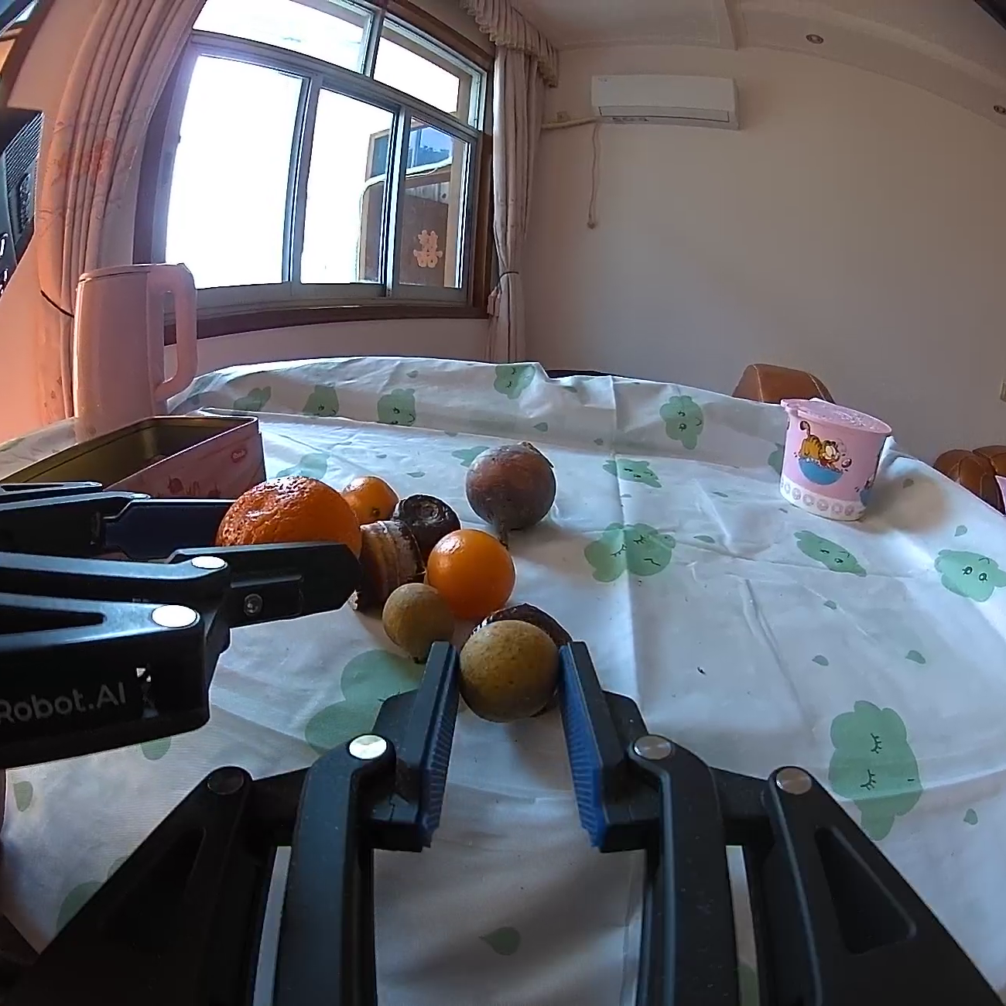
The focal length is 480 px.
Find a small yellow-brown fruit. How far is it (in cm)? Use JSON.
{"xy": [419, 616], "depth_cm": 16.0}
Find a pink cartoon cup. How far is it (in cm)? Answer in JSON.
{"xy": [831, 459], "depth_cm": 30.6}
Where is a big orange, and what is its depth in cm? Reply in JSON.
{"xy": [298, 508], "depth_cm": 12.4}
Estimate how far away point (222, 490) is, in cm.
26.8
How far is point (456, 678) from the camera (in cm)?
11.0
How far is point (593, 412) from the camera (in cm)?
43.6
